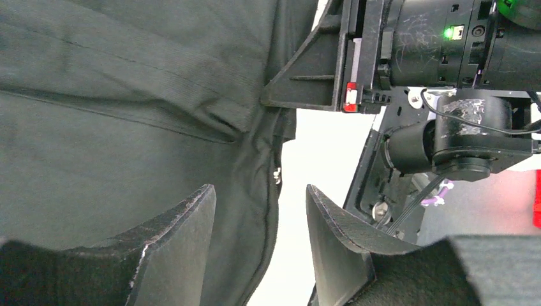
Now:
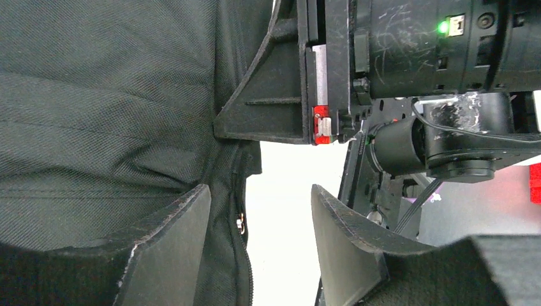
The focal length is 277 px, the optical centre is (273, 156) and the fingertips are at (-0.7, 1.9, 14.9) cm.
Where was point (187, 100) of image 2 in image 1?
[248, 69]
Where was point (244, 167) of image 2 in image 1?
[284, 130]
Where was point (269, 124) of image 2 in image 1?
[306, 96]
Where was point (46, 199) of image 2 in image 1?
[145, 124]
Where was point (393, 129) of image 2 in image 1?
[407, 131]
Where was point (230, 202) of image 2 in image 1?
[271, 157]
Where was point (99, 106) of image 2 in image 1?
[192, 61]
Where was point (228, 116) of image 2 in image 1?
[274, 88]
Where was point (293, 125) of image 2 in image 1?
[325, 98]
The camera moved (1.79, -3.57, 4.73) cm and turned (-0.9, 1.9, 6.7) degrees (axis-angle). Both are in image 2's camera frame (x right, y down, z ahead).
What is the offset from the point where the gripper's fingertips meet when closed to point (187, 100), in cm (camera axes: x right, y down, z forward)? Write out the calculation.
Match in image 1: (248, 69)
Lens distortion: small
Without the rotation = (248, 69) rotated by (0.9, -1.9, -6.7) degrees = (228, 68)
Disparity in x = 228 - 187 = 41 px
Pixels from centre = 228 - 273 = -45 px
Depth = (focal length * move right - pixels from centre * move ahead) / disparity = (277 * 1.79 - (-45) * 4.73) / 41 = (495.83 - (-212.85)) / 41 = 708.68 / 41 = 17.3 cm
Right of the camera = (x - centre x) * depth / focal length = (187 - 273) * 17.3 / 277 = -5.4 cm
Down from the camera = (y - centre y) * depth / focal length = (100 - 156) * 17.3 / 277 = -3.5 cm
Offset = (right, down, depth) - fingertips = (-5.4, -3.5, 17.3) - (-0.7, 1.9, 14.9) = (-4.7, -5.4, 2.4) cm
Between the fingers? no
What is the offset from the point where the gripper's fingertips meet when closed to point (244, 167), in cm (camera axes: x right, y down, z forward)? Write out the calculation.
Match in image 1: (284, 130)
Lens distortion: small
Without the rotation = (284, 130) rotated by (0.9, -1.9, -6.7) degrees = (271, 125)
Disparity in y = 125 - 167 = -42 px
Pixels from centre = 125 - 156 = -31 px
Depth = (focal length * move down - pixels from centre * move ahead) / disparity = (277 * (-3.57) - (-31) * 4.73) / (-42) = (-988.89 - (-146.63)) / (-42) = -842.26 / (-42) = 20.1 cm
Right of the camera = (x - centre x) * depth / focal length = (244 - 273) * 20.1 / 277 = -2.1 cm
Down from the camera = (y - centre y) * depth / focal length = (167 - 156) * 20.1 / 277 = 0.8 cm
Offset = (right, down, depth) - fingertips = (-2.1, 0.8, 20.1) - (-0.7, 1.9, 14.9) = (-1.4, -1.1, 5.2) cm
Between the fingers? no
